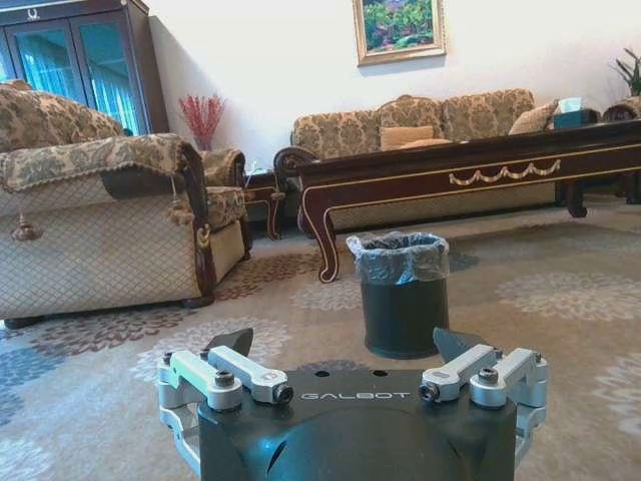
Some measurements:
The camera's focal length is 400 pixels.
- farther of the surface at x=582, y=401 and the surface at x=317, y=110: The surface at x=317, y=110.
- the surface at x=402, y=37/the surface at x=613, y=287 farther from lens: The surface at x=402, y=37.
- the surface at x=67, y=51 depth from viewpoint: 3.18 m.
